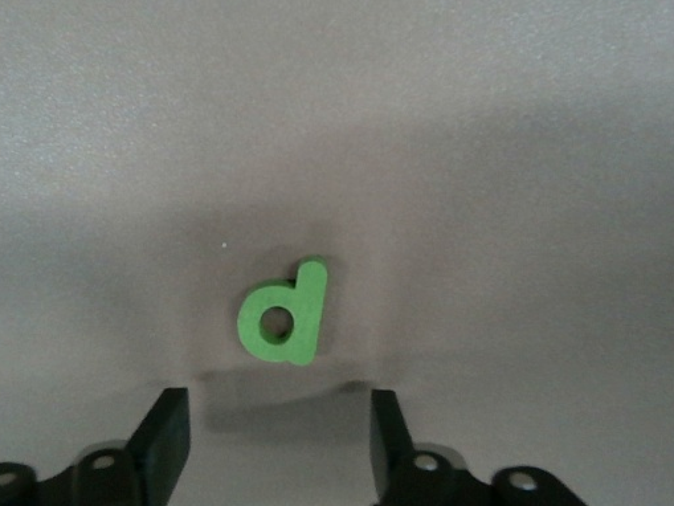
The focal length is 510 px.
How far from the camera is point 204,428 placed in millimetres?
164

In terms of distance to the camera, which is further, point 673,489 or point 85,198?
point 673,489

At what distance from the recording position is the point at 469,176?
0.149m

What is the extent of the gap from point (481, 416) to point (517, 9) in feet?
0.396

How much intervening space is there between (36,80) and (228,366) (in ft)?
0.332

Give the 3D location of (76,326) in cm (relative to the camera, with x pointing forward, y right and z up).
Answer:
(15.6, -8.1, -2.3)

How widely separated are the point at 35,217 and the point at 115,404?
6.4 centimetres

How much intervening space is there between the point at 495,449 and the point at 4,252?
16.6 centimetres

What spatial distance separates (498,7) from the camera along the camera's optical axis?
139 millimetres

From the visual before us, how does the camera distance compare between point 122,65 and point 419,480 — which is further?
point 122,65

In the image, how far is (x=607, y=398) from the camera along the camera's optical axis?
165mm

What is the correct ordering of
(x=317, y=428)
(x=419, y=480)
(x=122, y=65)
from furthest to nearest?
(x=317, y=428) > (x=122, y=65) > (x=419, y=480)

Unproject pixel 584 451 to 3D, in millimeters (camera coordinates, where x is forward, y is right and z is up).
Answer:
(169, 79, -63)

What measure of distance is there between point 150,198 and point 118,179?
0.011 metres

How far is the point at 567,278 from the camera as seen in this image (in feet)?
0.513

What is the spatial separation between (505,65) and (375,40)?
0.120 feet

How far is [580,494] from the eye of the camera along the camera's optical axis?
17.2 cm

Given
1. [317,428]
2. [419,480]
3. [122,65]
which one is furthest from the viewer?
[317,428]

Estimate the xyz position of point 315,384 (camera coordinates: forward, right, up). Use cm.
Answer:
(16.2, -0.7, -4.1)

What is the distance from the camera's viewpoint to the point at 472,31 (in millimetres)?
140

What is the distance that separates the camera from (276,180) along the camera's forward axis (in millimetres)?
148

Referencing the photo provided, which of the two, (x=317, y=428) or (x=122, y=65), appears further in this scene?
(x=317, y=428)

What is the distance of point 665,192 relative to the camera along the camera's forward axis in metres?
0.151
